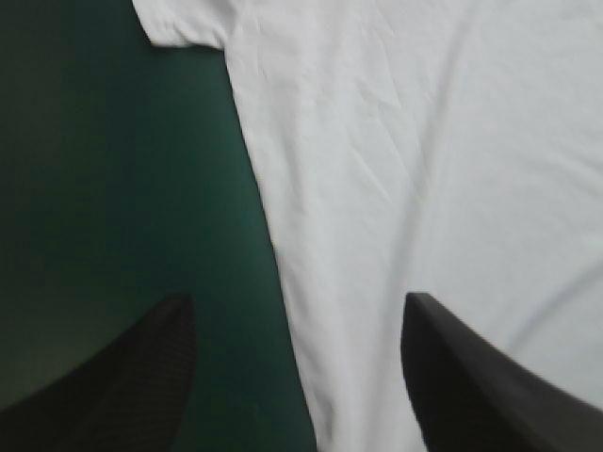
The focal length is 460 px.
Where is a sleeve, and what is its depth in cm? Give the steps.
Position in the image: (172, 23)
Opposite edges: (141, 24), (236, 24)
Span in the image = 236 - 141 = 95 px
Actual span: about 7.3 cm
Distance = focal length * actual span / span in the image = 460 * 7.3 / 95 = 35.3 cm
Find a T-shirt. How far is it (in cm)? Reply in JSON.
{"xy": [424, 134], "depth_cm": 35.5}
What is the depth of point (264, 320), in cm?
32.2
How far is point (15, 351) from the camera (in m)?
0.312
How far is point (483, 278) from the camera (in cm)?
33.2
